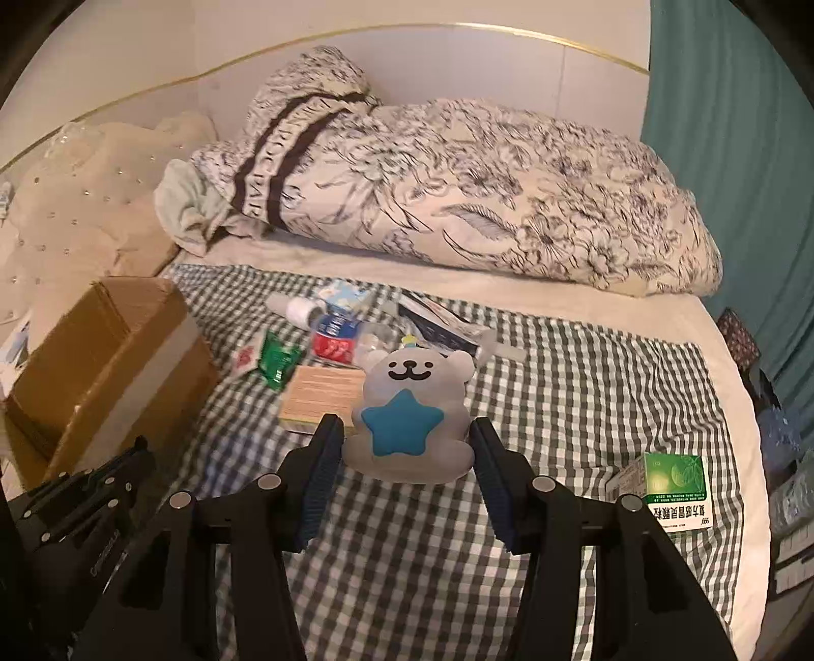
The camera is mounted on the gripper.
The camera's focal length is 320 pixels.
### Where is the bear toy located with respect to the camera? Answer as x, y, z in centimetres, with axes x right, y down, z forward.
(0.1, 2.8, 11.0)

